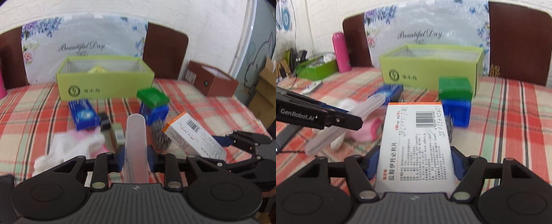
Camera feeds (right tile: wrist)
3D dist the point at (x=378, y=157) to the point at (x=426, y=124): 5 cm
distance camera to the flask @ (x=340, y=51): 65 cm
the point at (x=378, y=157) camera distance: 13 cm
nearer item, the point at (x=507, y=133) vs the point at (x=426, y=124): the point at (x=426, y=124)
